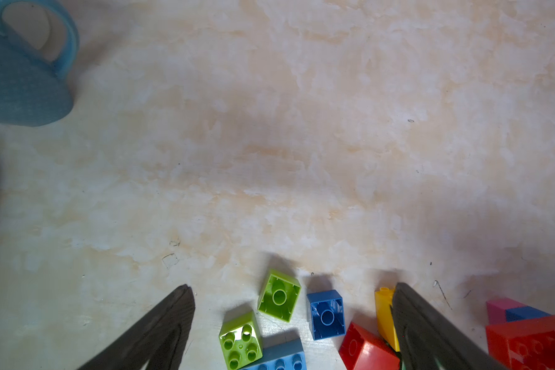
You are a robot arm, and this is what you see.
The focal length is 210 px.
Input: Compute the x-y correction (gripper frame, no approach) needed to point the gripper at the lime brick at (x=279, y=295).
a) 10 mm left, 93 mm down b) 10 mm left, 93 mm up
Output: a) 10 mm left, 93 mm down
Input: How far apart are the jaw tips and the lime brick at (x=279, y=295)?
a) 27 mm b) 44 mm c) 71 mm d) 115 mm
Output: d) 115 mm
